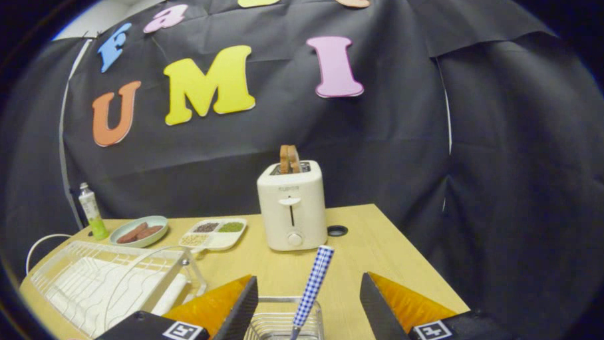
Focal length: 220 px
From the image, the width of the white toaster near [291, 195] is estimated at 11.3 centimeters.
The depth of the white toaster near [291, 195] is 35.4 centimeters.
